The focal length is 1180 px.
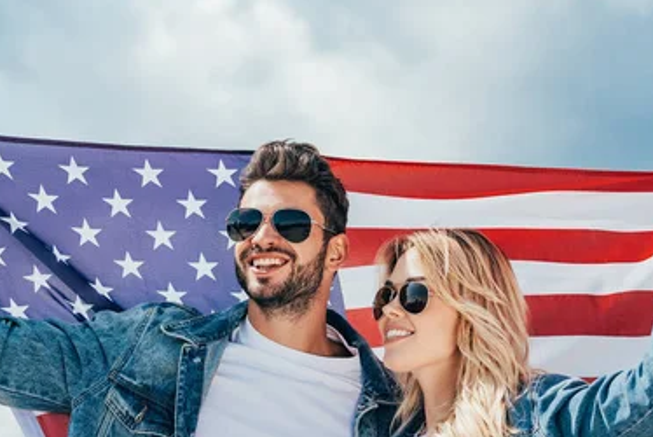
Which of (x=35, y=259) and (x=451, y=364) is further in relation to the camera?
(x=35, y=259)

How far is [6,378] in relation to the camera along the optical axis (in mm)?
6381

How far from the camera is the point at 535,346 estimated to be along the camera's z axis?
8.48m

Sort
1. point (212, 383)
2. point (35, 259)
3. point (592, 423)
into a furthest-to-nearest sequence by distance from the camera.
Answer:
point (35, 259), point (212, 383), point (592, 423)

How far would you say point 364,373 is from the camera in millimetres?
6808

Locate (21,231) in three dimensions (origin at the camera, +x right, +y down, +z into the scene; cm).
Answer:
(-210, 9, 810)

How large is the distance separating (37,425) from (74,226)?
140 centimetres

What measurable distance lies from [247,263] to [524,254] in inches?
104

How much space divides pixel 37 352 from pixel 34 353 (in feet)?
0.07

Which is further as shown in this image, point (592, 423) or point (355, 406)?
point (355, 406)

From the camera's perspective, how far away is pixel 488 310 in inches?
247

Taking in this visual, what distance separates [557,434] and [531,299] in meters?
3.03

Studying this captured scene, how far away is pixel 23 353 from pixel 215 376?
1.07 metres

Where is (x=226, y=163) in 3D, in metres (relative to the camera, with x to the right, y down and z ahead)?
(-0.73, -0.40, 8.56)

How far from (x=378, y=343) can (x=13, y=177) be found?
9.34 ft

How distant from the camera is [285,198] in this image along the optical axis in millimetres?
7145

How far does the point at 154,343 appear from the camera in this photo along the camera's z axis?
6699 millimetres

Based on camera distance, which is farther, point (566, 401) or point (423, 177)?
point (423, 177)

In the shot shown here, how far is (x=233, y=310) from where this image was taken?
699 cm

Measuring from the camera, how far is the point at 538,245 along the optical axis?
875 centimetres

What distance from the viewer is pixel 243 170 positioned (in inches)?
321

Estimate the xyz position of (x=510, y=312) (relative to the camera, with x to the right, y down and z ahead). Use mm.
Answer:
(976, 496, 6302)

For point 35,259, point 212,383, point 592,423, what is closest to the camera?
point 592,423
